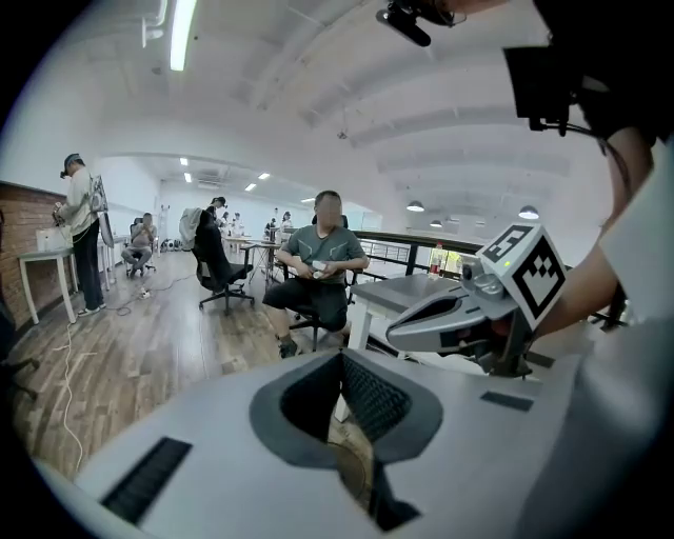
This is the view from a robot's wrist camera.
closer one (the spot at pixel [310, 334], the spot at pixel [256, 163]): the spot at pixel [310, 334]
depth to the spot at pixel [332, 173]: 397 centimetres
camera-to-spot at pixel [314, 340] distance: 124 centimetres
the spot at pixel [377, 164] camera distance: 471 centimetres
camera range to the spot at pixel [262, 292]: 232 centimetres
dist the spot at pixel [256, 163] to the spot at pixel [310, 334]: 335 centimetres
